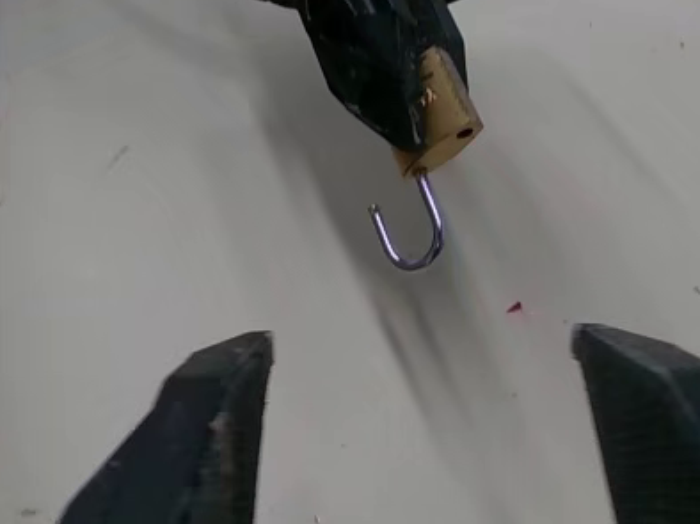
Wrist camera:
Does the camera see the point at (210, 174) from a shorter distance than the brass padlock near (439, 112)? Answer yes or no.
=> no
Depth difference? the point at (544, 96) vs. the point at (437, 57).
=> about 127 millimetres
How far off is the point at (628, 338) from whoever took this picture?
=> about 94 millimetres
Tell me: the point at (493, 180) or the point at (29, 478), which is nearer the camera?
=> the point at (29, 478)
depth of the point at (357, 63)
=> about 186 millimetres
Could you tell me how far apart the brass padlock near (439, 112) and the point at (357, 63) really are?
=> about 25 millimetres
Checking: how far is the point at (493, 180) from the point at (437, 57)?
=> about 98 millimetres
